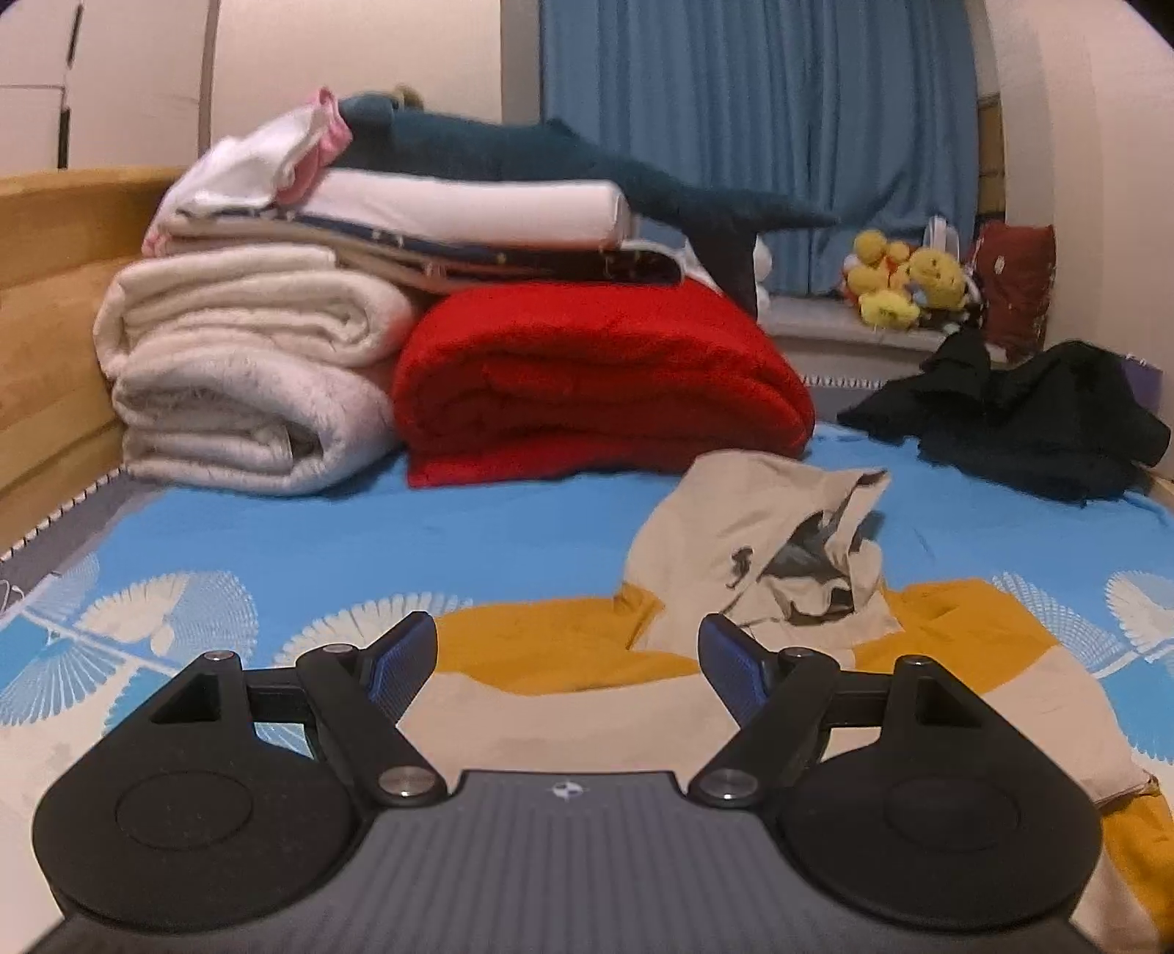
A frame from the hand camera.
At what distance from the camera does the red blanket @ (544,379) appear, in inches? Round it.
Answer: Around 25 inches
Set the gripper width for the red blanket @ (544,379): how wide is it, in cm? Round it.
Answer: Around 24 centimeters
